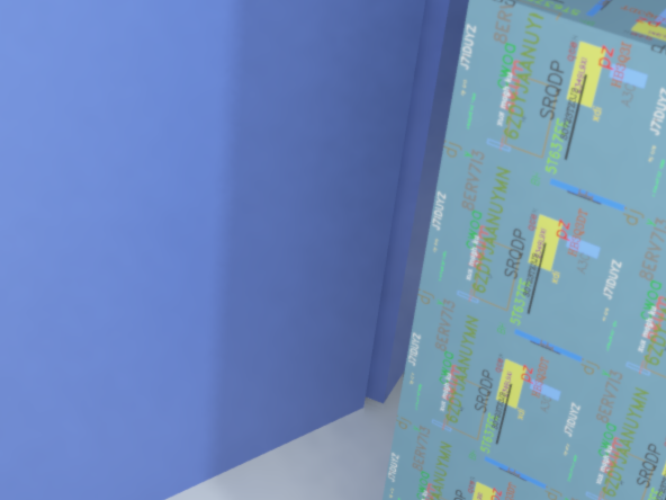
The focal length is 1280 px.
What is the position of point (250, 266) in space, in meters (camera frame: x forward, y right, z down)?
(0.526, -0.034, 0.007)

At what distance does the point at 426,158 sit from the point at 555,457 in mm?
180

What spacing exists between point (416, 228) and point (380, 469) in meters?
0.117

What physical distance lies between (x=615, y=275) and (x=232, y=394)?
0.239 m

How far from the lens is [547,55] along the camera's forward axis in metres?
0.346

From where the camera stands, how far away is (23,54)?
402 mm

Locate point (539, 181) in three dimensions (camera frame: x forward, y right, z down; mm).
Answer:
(367, 59, -19)

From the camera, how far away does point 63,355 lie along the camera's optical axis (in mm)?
485

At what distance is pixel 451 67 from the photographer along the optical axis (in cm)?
54.4

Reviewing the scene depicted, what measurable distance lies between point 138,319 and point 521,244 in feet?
0.594

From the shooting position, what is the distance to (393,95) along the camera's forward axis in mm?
525

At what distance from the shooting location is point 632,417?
1.282 ft

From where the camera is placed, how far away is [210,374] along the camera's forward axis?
0.548 m

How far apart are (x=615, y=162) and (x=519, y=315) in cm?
6.4

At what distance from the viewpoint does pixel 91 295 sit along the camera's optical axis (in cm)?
47.8

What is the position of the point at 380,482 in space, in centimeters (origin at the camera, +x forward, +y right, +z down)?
(59.7, 2.2, 10.8)

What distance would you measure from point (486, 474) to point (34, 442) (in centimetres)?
18.3

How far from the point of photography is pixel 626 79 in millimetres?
338
